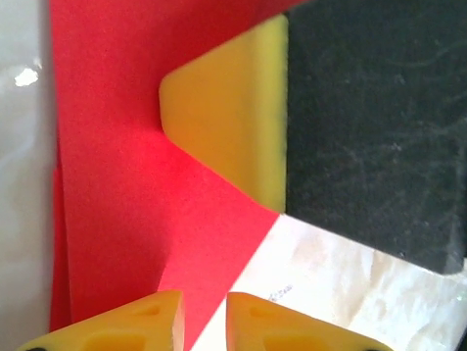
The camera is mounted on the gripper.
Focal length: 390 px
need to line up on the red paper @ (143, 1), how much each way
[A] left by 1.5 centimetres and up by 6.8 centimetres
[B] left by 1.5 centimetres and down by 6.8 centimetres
[A] left by 1.5 centimetres and up by 6.8 centimetres

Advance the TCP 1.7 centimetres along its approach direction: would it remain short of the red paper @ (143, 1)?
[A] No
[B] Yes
[B] Yes

